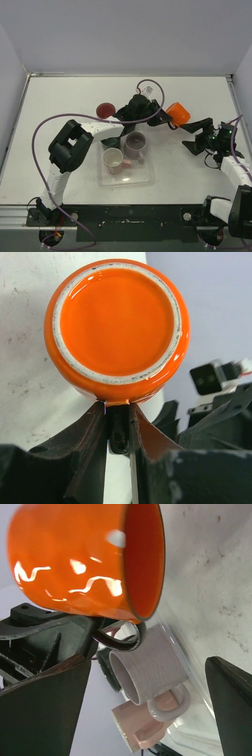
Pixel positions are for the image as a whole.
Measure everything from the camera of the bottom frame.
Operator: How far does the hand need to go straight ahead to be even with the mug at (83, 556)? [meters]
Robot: 0.023 meters
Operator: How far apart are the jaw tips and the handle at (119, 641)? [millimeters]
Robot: 49 millimeters
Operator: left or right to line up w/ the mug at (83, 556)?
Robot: Left
